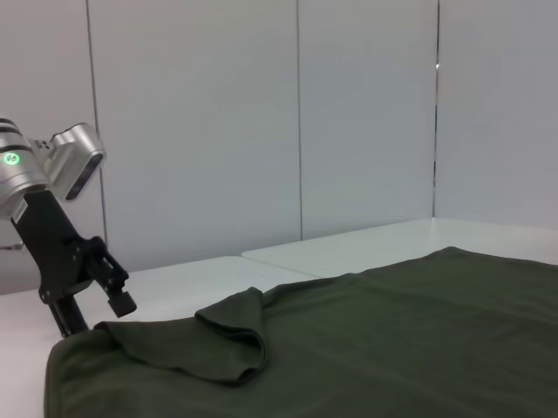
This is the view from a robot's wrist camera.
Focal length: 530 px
Looking at the shirt located at x=392, y=340 and the point at x=71, y=46, the camera sits closer to the shirt located at x=392, y=340.
The straight-line distance between the shirt located at x=392, y=340 and the point at x=98, y=313 is 35.3cm.
The distance of the point at x=293, y=158 from the point at x=81, y=26 is about 45.7cm.
From the viewpoint of this photo, the point at x=457, y=192 is 128.9cm away.
